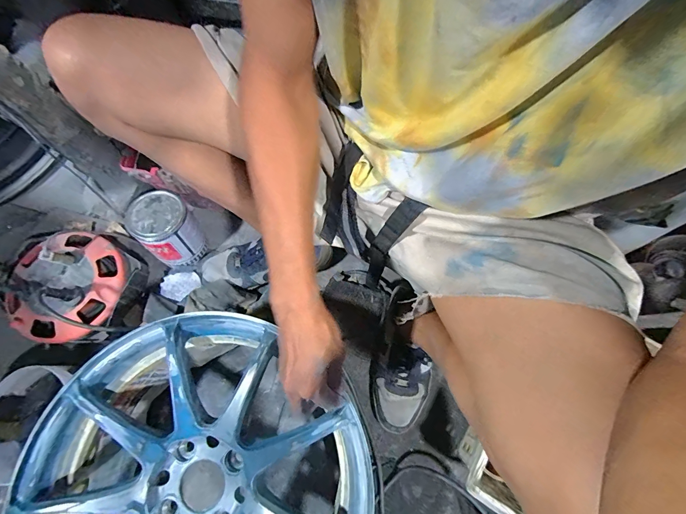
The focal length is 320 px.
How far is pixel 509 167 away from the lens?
223 millimetres

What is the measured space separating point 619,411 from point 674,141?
154 mm

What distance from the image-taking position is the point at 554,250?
291mm

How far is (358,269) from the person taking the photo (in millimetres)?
693

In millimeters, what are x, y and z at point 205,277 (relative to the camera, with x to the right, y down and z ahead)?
(-262, 39, 620)

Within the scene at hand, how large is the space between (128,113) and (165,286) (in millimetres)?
352

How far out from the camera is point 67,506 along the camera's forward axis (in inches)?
14.83

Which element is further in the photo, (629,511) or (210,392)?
(210,392)

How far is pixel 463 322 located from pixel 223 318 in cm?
31.0

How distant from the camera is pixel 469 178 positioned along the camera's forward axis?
0.25m

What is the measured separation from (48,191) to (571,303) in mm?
955

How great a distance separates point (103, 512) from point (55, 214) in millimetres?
595

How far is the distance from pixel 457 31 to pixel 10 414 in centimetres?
78.9

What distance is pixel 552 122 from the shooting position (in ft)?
0.62

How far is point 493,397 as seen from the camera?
255 millimetres

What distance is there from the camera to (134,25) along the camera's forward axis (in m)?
0.35

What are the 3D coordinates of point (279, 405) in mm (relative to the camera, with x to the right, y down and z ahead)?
(-118, 275, 601)

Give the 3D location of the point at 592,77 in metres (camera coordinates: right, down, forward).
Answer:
(0.132, -0.095, 0.172)

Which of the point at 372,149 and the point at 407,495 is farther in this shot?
the point at 407,495

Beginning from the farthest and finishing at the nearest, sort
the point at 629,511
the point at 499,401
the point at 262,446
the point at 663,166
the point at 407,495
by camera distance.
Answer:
the point at 407,495
the point at 262,446
the point at 499,401
the point at 663,166
the point at 629,511

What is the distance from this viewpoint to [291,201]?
32.4cm

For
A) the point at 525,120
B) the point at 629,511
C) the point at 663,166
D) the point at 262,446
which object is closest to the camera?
the point at 629,511

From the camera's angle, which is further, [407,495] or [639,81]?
[407,495]
